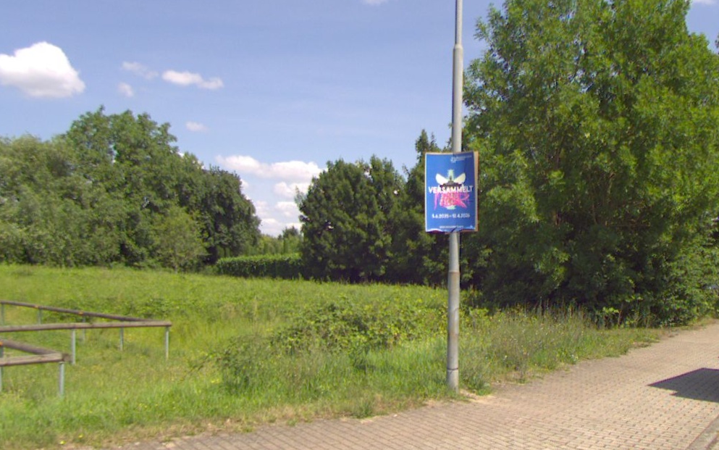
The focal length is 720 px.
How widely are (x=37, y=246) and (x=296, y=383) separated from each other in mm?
66158

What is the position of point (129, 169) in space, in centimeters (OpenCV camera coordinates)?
(-2493, -568, 7963)

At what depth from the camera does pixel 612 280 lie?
697 inches

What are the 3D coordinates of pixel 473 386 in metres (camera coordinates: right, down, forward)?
(1.34, 1.80, 8.20)

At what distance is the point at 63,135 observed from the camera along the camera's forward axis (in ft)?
260

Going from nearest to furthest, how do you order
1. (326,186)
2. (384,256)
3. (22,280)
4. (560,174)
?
(560,174) → (22,280) → (384,256) → (326,186)

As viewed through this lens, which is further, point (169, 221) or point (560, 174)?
point (169, 221)

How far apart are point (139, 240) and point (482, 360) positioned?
73.2 meters

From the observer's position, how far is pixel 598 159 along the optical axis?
16292mm

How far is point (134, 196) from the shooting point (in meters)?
78.2

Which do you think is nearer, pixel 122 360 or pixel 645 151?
pixel 645 151

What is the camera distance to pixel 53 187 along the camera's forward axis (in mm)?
70482

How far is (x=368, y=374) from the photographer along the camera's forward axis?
854cm

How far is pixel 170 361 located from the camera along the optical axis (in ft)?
59.0

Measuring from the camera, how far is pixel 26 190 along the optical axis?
219ft

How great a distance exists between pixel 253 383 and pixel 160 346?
13.7 m

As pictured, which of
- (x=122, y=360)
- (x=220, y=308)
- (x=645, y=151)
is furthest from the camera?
(x=220, y=308)

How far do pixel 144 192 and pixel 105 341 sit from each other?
196 feet

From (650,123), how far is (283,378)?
11.7 m

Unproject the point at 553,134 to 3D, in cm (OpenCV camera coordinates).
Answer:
(528, -234, 1953)

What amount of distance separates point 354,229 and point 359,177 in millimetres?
3874

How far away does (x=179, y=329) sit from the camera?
79.1 feet

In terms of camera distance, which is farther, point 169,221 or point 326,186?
point 169,221
